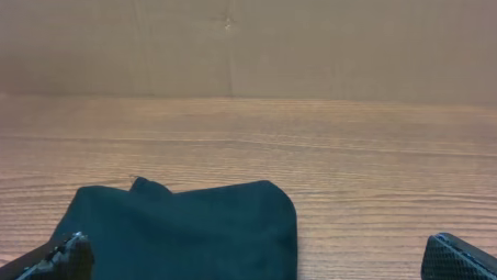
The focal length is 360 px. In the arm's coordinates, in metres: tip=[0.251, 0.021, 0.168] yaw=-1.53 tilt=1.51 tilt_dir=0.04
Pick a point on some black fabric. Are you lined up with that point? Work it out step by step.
Black fabric: at (195, 248)
Going straight down, the gripper lands: below the image
Error right in the image ≈ -0.047 m
Error up in the image ≈ 0.116 m
Image right, in the arm's axes = (cos(yaw), sin(yaw)) = (cos(-1.53), sin(-1.53)) = (0.041, -0.999)
Image up, in the arm's axes = (-sin(yaw), cos(yaw)) = (0.999, 0.041)
Move = error right · image right + error up · image up = -0.047 · (0.041, -0.999) + 0.116 · (0.999, 0.041) = (0.114, 0.052) m
Target = tip + move = (0.251, 0.021) + (0.114, 0.052) = (0.365, 0.073) m
Length of the move = √(0.114² + 0.052²) = 0.125 m
Lined up (within 0.02 m)? 0.125 ≥ 0.02, so no
